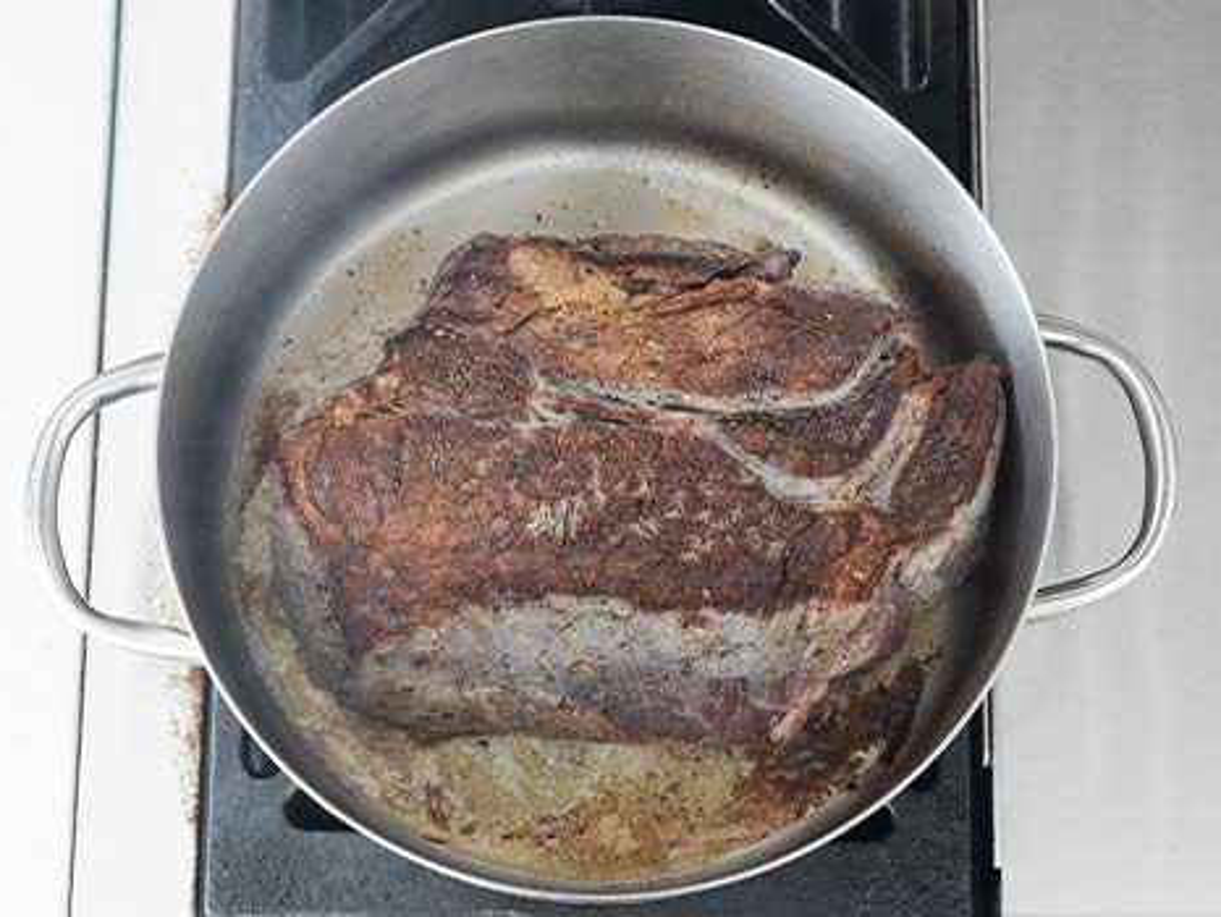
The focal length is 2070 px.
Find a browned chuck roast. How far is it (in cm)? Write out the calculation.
Position in the image: (632, 493)
Opposite edges: (286, 546), (999, 441)
Apparent size = √((999 - 286)² + (546 - 441)²) = 721 px
True size ≈ 23.9 cm
Depth = focal length · true size / apparent size = 2070 · 23.9 / 721 = 68.6 cm
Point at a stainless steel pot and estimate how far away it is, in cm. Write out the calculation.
Position in the image: (585, 176)
Opposite edges: (51, 420), (1120, 349)
Apparent size = √((1120 - 51)² + (420 - 349)²) = 1071 px
True size ≈ 38.7 cm
Depth = focal length · true size / apparent size = 2070 · 38.7 / 1071 = 74.8 cm
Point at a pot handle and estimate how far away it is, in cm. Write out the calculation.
Position in the image: (51, 512)
Opposite edges: (74, 389), (111, 643)
Apparent size = √((111 - 74)² + (643 - 389)²) = 257 px
True size ≈ 8.2 cm
Depth = focal length · true size / apparent size = 2070 · 8.2 / 257 = 66.0 cm
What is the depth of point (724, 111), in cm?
75.9
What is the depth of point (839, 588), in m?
0.675
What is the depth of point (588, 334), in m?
0.695
